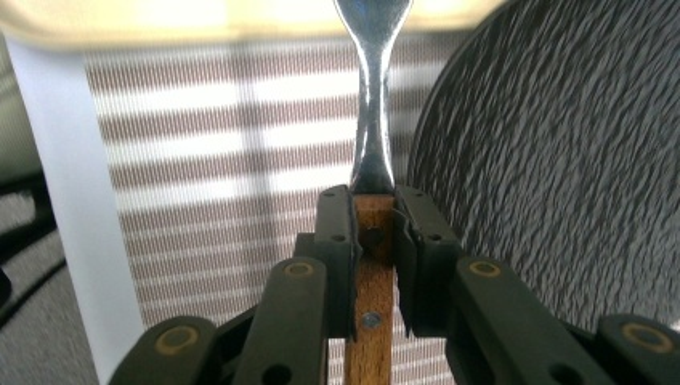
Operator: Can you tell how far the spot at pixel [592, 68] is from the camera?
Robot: 178mm
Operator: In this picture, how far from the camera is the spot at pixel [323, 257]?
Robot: 75mm
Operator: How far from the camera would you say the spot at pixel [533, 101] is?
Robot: 179mm
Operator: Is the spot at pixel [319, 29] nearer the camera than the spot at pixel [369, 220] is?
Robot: no
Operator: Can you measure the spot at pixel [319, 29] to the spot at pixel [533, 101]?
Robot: 114mm
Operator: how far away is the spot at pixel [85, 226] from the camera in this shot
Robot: 170mm
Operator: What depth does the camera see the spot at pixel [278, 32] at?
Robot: 164mm
